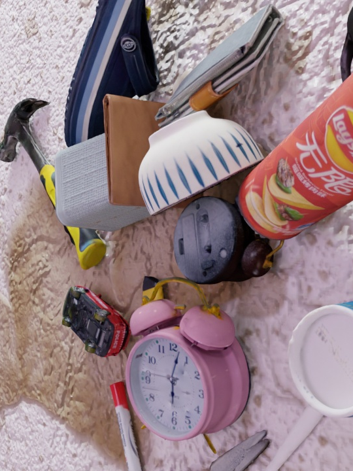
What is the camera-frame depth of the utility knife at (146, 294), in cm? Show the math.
Edges: (146, 276), (145, 428)
True size parallel to the image plane ≈ 16.4 cm
Apparent size = √((146 − 145)² + (428 − 276)²) = 152 px
Focal length ≈ 600 px
Distance from the camera = focal length × true size ÷ apparent size = 600 × 16.4 ÷ 152 = 64.7 cm
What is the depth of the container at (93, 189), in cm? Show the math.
Edges: (77, 143), (114, 231)
True size parallel to the image plane ≈ 10.6 cm
Apparent size = √((114 − 77)² + (231 − 143)²) = 95 px
Distance from the camera = focal length × true size ÷ apparent size = 600 × 10.6 ÷ 95 = 66.9 cm
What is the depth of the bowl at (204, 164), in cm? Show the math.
Edges: (141, 196), (254, 140)
True size parallel to the image plane ≈ 11.5 cm
Apparent size = √((254 − 141)² + (196 − 140)²) = 126 px
Distance from the camera = focal length × true size ÷ apparent size = 600 × 11.5 ÷ 126 = 54.8 cm
